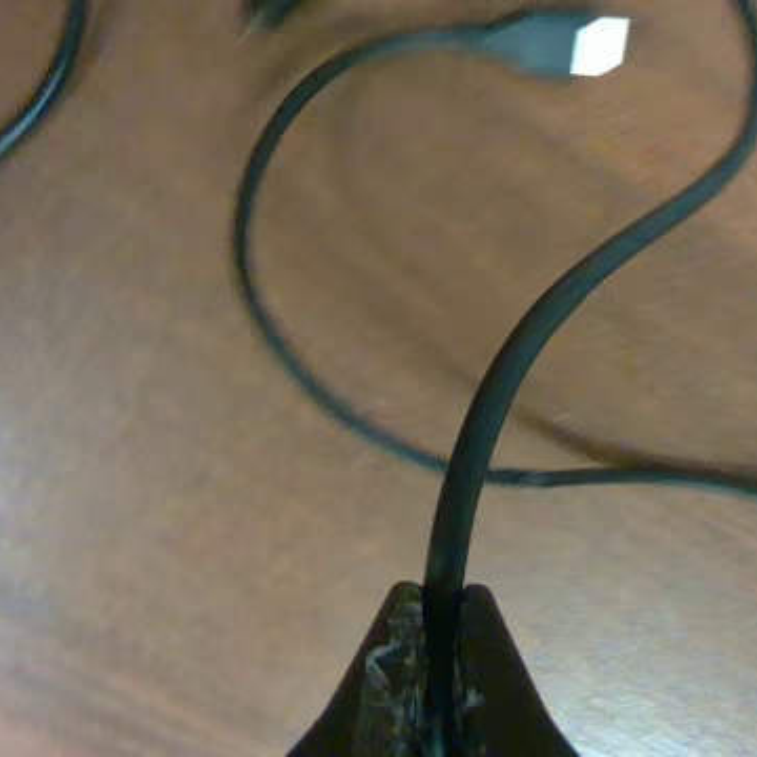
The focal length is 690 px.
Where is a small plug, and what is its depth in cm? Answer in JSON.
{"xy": [558, 43], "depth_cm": 22.8}
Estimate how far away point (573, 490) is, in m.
0.244
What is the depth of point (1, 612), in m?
0.242
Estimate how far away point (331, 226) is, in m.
0.233
